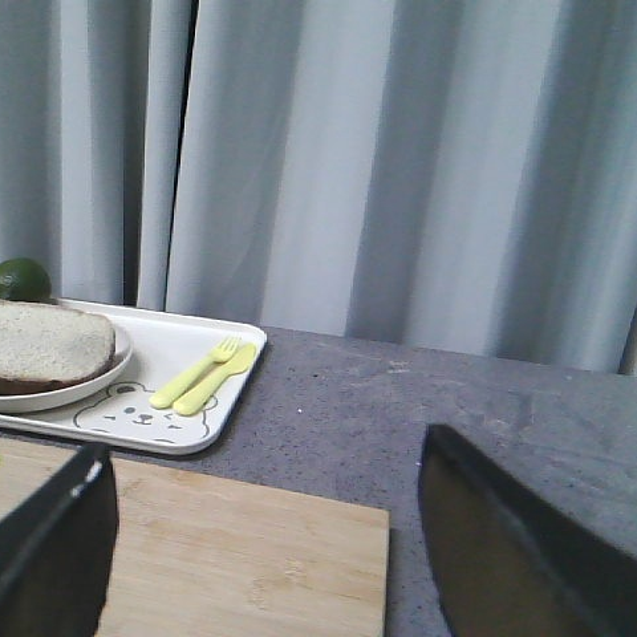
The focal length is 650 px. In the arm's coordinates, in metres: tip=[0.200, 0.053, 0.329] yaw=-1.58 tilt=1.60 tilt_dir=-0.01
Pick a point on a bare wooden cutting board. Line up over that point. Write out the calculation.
Bare wooden cutting board: at (218, 556)
Where the gripper would land: below the image
Offset right in the image ≈ -0.024 m
Offset up in the image ≈ 0.220 m
Image right, in the arm's axes = (cos(yaw), sin(yaw)) = (cos(-1.58), sin(-1.58)) = (-0.009, -1.000)
Image up, in the arm's axes = (-sin(yaw), cos(yaw)) = (1.000, -0.009)
Move = offset right × image right + offset up × image up = -0.024 × (-0.009, -1.000) + 0.220 × (1.000, -0.009) = (0.220, 0.022) m
New position = tip + move = (0.200, 0.053) + (0.220, 0.022) = (0.420, 0.075) m
Distance to move = √(0.220² + 0.022²) = 0.221 m
Lined up to begin with (within 0.02 m)? 0.221 ≥ 0.02, so no
